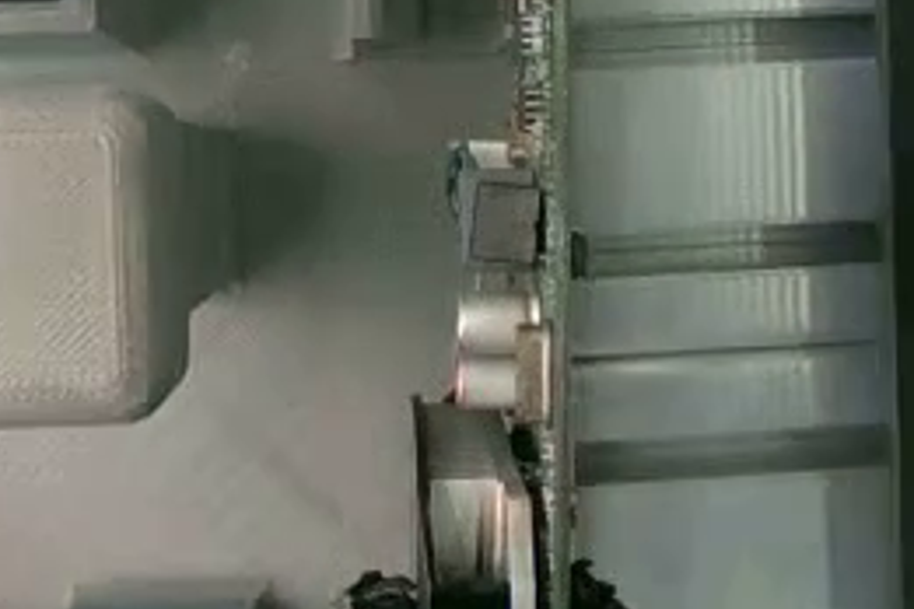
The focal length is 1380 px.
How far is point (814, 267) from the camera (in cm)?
26.7
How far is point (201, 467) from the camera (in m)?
0.261
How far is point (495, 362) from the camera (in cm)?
15.1
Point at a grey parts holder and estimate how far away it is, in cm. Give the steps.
Position in the image: (43, 313)
Endpoints: (22, 89), (34, 425)
Apparent size = sqrt((34 - 22)^2 + (425 - 89)^2) = 336 px
True size ≈ 2.9 cm
Distance from the camera = focal length * true size / apparent size = 1380 * 2.9 / 336 = 11.9 cm
